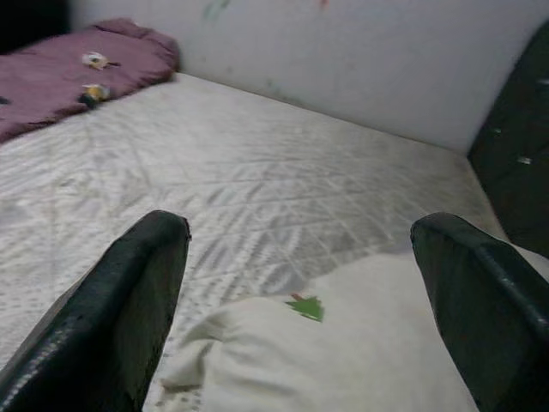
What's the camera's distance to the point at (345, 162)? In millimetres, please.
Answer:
1082 millimetres
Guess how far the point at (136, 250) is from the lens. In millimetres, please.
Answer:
71 millimetres
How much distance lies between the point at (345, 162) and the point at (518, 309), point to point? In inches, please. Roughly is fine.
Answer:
41 inches
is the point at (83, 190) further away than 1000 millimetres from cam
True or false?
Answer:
false
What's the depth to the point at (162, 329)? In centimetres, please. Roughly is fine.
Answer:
8 centimetres
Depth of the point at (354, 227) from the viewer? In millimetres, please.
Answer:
808 millimetres
